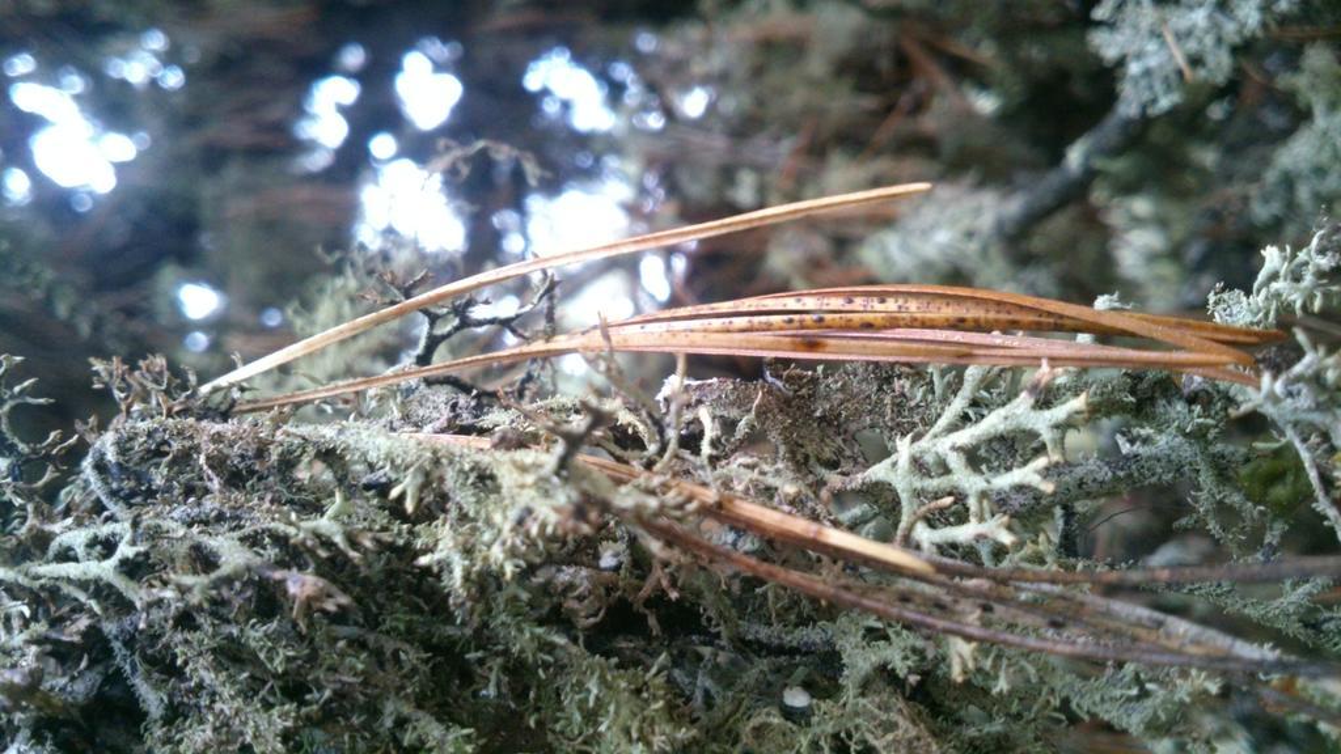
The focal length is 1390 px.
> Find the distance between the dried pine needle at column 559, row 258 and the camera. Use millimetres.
Its depth is about 98mm.
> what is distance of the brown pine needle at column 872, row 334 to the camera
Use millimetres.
That's 94mm.
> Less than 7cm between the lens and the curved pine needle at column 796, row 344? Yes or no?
no
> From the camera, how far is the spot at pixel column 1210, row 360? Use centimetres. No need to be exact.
It's about 9cm away.
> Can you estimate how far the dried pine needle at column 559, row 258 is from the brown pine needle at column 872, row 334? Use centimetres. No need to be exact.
They're about 2cm apart.
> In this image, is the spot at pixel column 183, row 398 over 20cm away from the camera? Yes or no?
no
